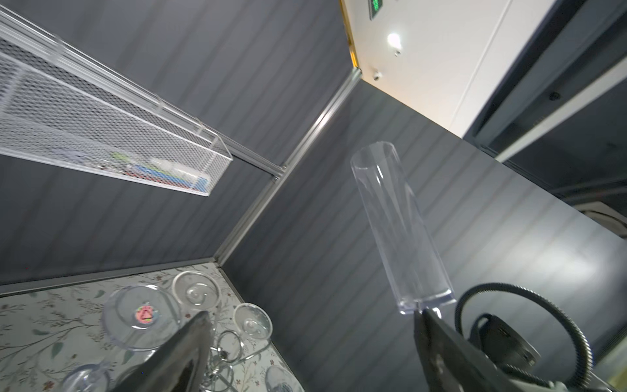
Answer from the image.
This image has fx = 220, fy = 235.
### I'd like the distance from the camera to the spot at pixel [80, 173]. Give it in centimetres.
43.5 centimetres

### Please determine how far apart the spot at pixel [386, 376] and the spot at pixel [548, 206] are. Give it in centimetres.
67.8 centimetres

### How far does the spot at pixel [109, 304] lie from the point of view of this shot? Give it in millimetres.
204 millimetres

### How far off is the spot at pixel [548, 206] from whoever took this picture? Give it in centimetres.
62.2 centimetres

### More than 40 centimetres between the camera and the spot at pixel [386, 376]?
yes

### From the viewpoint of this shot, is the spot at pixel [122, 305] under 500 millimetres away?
yes

